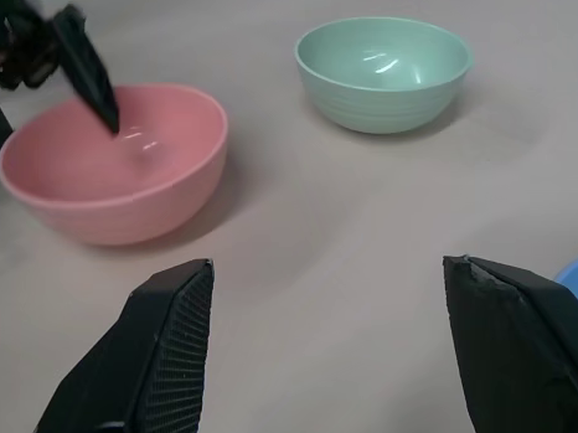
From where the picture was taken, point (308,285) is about 27.3 centimetres away.
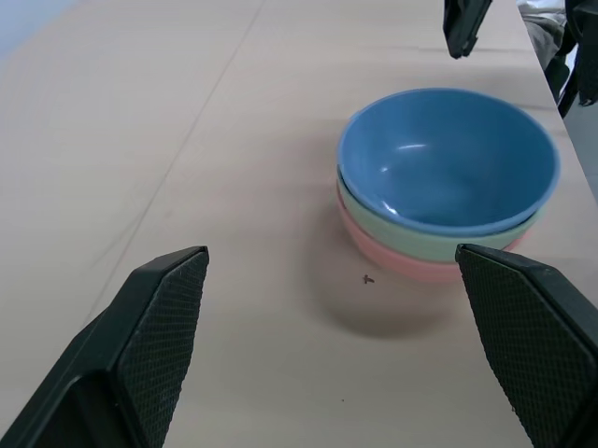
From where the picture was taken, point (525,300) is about 7.2 centimetres away.
